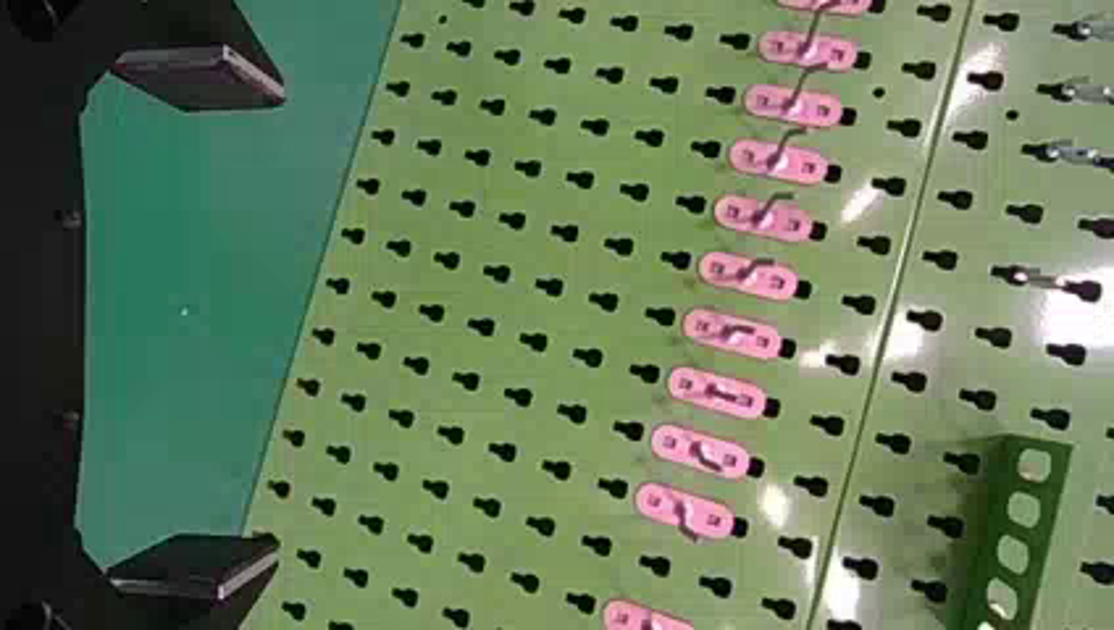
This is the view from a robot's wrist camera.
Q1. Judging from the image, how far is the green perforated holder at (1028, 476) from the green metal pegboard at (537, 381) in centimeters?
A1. 43.7 centimeters.

